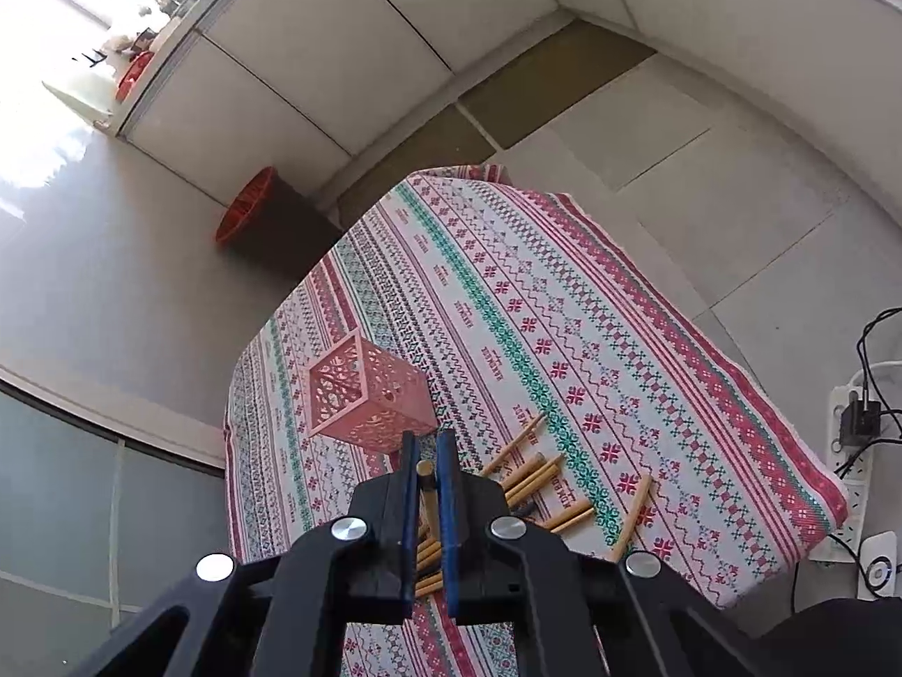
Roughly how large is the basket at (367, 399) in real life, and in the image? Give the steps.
Physical size ~ 12.2 cm
Edge pixels: (308, 367), (415, 434)
Apparent size = sqrt((415 - 308)**2 + (434 - 367)**2) = 126 px
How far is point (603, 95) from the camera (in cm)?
81.5
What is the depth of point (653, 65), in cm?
75.4
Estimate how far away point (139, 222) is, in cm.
88.8
